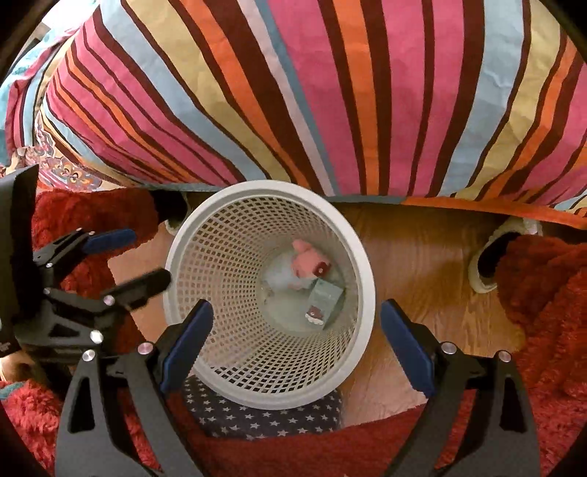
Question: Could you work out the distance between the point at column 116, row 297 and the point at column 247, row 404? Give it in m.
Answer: 0.18m.

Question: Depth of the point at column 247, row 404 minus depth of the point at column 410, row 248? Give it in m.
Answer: -0.19m.

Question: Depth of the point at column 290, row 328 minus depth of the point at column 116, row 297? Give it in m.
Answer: 0.32m.

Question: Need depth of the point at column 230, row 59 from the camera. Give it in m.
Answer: 0.12m.

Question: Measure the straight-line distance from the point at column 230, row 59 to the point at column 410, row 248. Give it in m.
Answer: 0.40m.

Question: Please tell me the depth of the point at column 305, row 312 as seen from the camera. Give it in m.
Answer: 0.42m.

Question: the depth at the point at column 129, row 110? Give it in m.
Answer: 0.17m.

